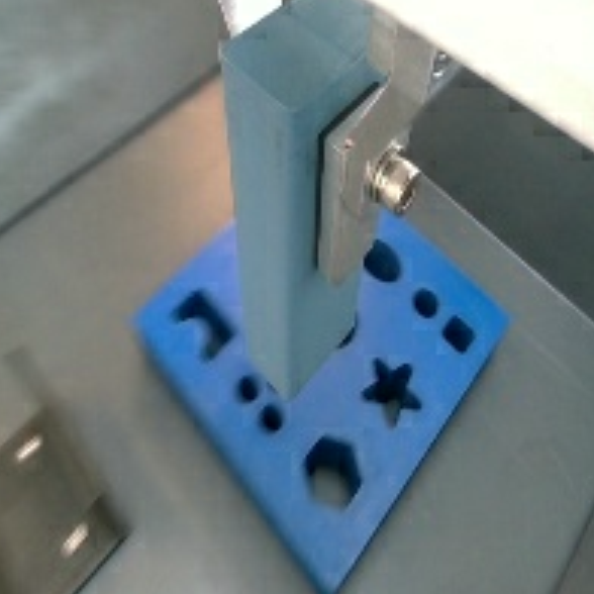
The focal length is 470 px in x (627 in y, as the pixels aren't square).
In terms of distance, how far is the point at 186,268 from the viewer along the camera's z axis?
419mm

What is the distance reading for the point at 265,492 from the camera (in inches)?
13.27

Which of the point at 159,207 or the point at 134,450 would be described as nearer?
the point at 134,450

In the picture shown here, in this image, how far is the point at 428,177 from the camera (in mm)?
540

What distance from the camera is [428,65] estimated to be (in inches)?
3.71

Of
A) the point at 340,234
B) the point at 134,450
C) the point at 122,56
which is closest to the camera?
the point at 340,234

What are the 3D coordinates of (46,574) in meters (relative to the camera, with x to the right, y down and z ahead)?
(-0.190, 0.158, 0.349)

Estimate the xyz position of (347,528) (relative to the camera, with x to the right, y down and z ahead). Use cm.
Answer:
(3.5, 12.1, 32.8)

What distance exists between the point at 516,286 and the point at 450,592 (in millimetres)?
239

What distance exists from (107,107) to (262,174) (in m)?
0.499

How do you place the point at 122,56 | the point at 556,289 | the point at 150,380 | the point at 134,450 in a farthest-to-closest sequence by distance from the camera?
the point at 122,56
the point at 556,289
the point at 150,380
the point at 134,450

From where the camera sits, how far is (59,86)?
517 millimetres

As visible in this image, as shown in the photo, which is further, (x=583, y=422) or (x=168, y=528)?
(x=583, y=422)

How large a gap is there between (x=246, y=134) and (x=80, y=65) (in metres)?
0.502

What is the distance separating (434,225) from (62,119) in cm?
42.1

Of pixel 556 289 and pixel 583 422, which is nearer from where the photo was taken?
pixel 583 422

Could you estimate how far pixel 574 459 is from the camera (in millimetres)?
406

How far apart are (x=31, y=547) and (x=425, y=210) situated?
17.34 inches

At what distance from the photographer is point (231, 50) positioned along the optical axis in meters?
0.110

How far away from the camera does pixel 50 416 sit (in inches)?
13.76

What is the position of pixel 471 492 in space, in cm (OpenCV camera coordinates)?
(14.4, 12.1, 39.2)

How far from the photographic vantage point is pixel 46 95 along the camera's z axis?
511 mm

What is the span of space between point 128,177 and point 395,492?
38.7 centimetres
